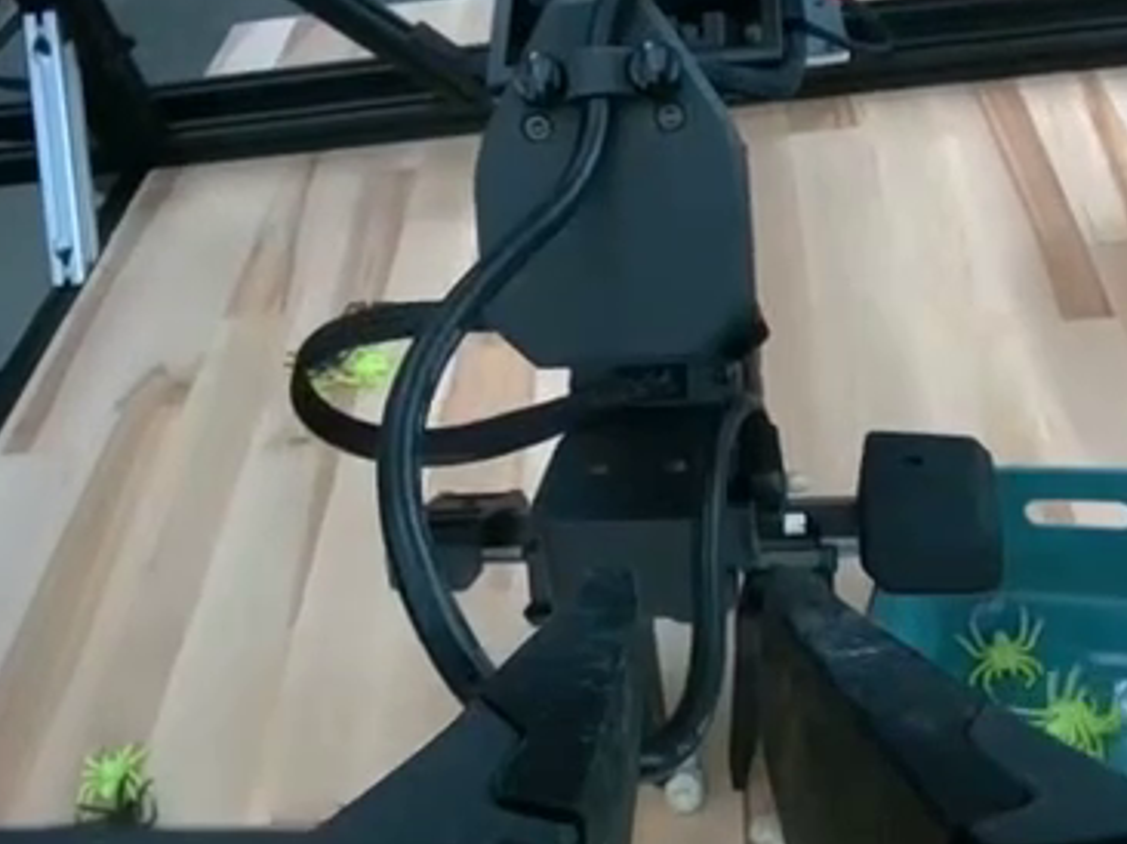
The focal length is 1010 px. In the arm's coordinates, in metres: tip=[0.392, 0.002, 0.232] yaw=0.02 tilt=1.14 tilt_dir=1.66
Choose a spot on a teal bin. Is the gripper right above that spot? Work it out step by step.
Teal bin: at (1103, 645)
Going straight down, the gripper lands: below the image
Error right in the image ≈ 0.122 m
Error up in the image ≈ 0.127 m
Image right, in the arm's axes = (cos(yaw), sin(yaw)) = (cos(0.02), sin(0.02)) = (1.000, 0.020)
Image up, in the arm's axes = (-sin(yaw), cos(yaw)) = (-0.020, 1.000)
Move = error right × image right + error up × image up = 0.122 × (1.000, 0.020) + 0.127 × (-0.020, 1.000) = (0.119, 0.129) m
Target = tip + move = (0.392, 0.002) + (0.119, 0.129) = (0.511, 0.131) m
Length of the move = √(0.119² + 0.129²) = 0.176 m
Lined up (within 0.02 m)? 0.176 ≥ 0.02, so no
